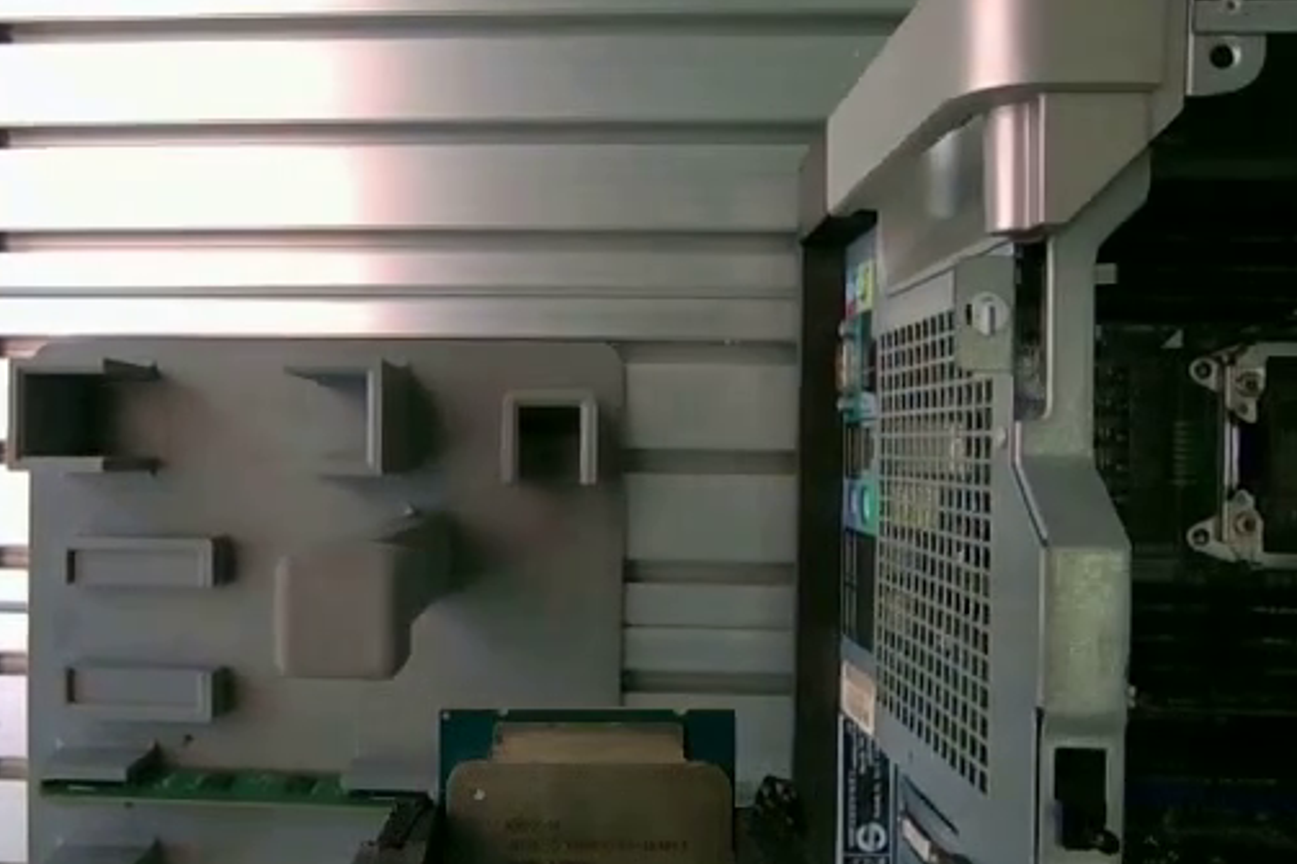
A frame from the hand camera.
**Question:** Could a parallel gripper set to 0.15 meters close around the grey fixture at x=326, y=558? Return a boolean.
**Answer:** false

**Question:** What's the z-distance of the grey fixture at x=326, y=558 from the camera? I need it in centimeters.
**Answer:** 23.0 centimeters

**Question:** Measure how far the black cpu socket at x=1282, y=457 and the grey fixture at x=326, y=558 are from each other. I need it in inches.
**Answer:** 12.4 inches

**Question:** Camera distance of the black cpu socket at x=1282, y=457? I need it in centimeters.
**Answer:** 33.6 centimeters

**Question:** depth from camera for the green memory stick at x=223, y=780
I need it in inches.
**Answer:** 14.2 inches

